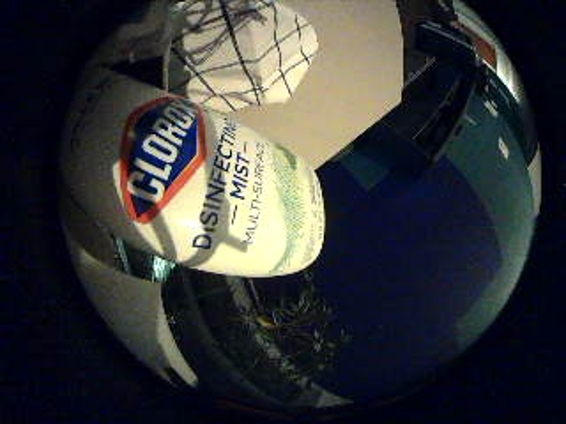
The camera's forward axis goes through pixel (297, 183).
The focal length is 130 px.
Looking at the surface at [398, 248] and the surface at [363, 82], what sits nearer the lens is the surface at [363, 82].
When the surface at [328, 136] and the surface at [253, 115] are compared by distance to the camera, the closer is the surface at [253, 115].
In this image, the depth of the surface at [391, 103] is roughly 18 inches.
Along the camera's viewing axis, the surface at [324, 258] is 43 inches out.
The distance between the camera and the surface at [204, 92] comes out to 5 inches.
